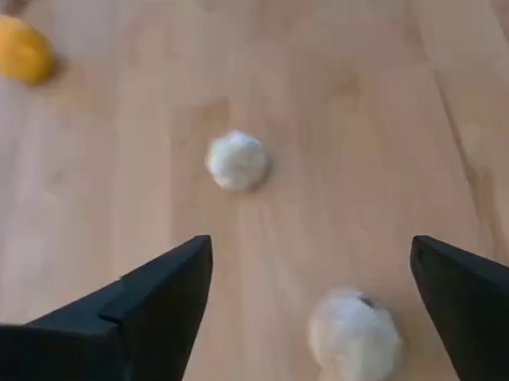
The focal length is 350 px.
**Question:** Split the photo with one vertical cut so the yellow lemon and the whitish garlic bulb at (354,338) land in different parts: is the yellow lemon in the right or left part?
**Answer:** Left

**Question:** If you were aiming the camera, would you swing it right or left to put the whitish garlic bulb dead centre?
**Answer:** Right

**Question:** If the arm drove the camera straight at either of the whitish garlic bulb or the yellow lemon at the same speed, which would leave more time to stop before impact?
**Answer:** The yellow lemon

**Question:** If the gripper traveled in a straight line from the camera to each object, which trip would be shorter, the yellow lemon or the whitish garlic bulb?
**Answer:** The whitish garlic bulb

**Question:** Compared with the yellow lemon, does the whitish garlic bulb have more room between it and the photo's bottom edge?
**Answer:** No

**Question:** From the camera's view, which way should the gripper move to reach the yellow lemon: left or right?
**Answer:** Left

